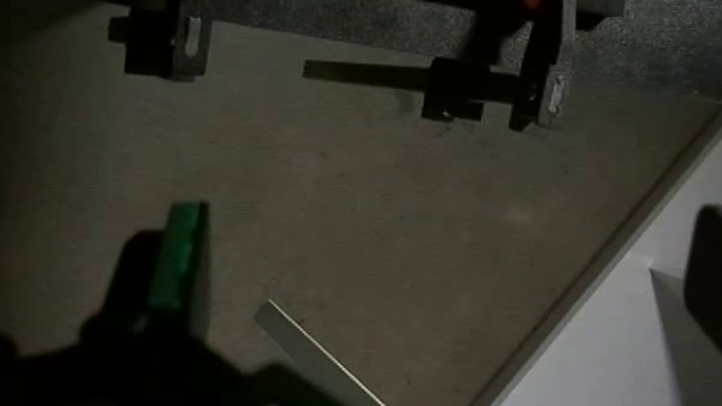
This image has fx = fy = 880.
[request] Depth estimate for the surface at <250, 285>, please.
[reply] 1.44m from the camera.
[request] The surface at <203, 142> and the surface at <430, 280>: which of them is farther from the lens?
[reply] The farther one is the surface at <430, 280>.
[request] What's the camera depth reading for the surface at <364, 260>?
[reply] 1.51m, roughly.
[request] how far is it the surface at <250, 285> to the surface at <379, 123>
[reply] Roughly 0.34m.
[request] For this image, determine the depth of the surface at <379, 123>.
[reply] That's 1.47m.
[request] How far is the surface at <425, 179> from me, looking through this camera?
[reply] The surface at <425, 179> sits about 1.53m away.
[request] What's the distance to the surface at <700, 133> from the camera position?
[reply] About 1.72m from the camera.
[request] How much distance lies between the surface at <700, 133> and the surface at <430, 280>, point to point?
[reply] The distance is about 0.60m.
